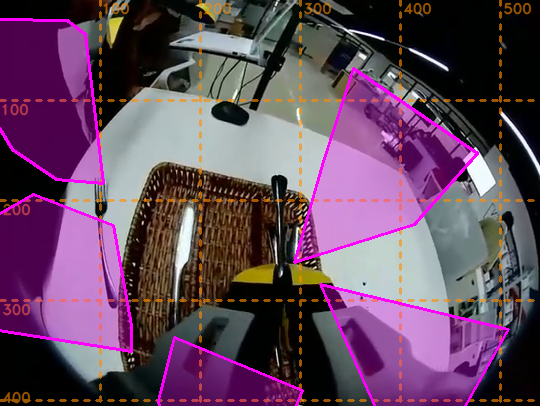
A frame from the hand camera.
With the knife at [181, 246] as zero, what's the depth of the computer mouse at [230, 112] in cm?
~19.6 centimetres

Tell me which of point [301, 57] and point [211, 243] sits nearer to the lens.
Point [211, 243]

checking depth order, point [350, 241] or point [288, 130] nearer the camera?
Point [350, 241]

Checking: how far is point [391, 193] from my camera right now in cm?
~58.3 centimetres

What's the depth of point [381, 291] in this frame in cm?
~30.2 centimetres

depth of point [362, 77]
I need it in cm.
~429.8 centimetres

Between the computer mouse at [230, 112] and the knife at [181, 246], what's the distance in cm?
~33.3 centimetres

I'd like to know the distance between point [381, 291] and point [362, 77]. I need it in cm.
~590.8 centimetres

